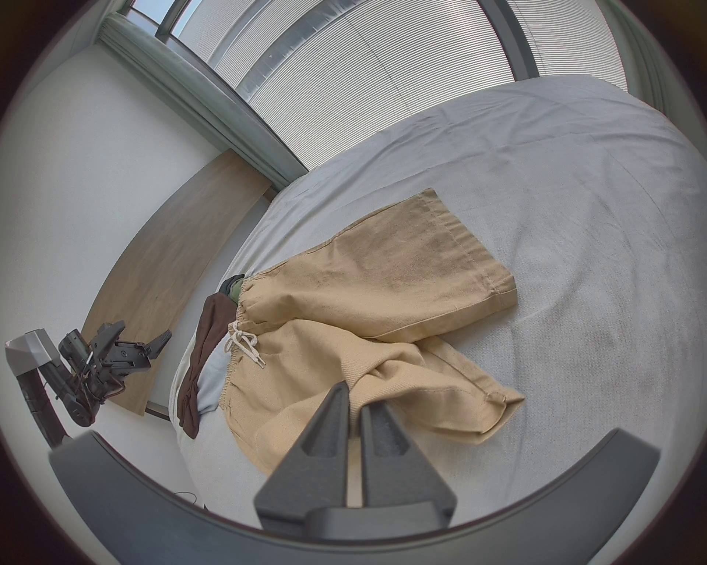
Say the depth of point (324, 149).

1.029 m

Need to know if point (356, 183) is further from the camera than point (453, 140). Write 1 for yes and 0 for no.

1

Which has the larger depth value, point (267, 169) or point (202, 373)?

point (267, 169)

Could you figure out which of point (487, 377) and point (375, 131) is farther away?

point (375, 131)

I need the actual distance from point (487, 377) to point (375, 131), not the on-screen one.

1.199 m

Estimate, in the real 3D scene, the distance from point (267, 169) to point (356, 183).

0.942 m

